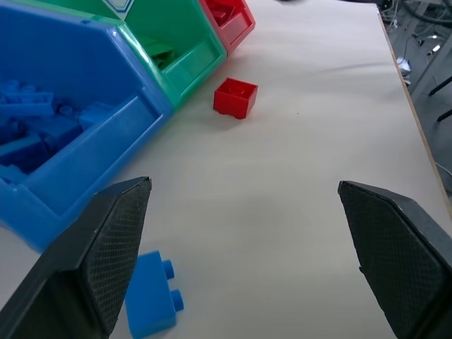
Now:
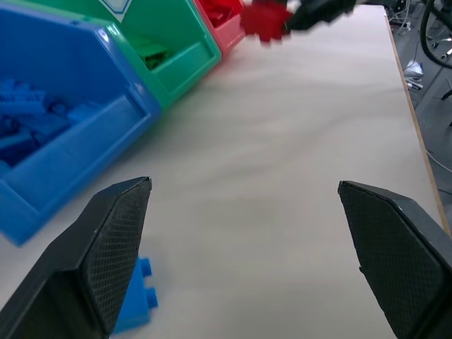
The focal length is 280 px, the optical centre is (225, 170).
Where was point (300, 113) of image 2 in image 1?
[306, 111]
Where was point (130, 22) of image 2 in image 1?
[133, 21]
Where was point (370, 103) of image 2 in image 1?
[372, 101]
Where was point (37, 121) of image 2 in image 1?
[45, 123]
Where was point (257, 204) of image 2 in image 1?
[272, 203]
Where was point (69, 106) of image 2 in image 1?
[77, 107]
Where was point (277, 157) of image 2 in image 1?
[288, 155]
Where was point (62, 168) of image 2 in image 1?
[81, 172]
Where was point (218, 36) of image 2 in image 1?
[223, 35]
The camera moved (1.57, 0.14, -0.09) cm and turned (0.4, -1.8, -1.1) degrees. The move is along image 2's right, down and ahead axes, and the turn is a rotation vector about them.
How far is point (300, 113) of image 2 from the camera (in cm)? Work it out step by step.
In image 1: (306, 111)
Lens distortion: small
With the camera's turn undone = (306, 111) rotated by (-0.4, 1.8, 1.1) degrees = (317, 114)
Disparity in x = 317 − 300 = 17 px
Pixels from centre = 317 − 225 = 92 px
Depth = (focal length × move right − pixels from centre × move ahead) / disparity = (280 × 1.57 − 92 × (-0.09)) / 17 = (439.6 − (-8.28)) / 17 = 447.88 / 17 = 26.3 cm
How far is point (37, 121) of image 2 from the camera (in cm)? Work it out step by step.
In image 1: (45, 123)
Lens distortion: small
With the camera's turn undone = (45, 123) rotated by (-0.4, 1.8, 1.1) degrees = (58, 123)
Disparity in x = 58 − 37 = 21 px
Pixels from centre = 58 − 225 = -167 px
Depth = (focal length × move right − pixels from centre × move ahead) / disparity = (280 × 1.57 − (-167) × (-0.09)) / 21 = (439.6 − 15.03) / 21 = 424.57 / 21 = 20.2 cm
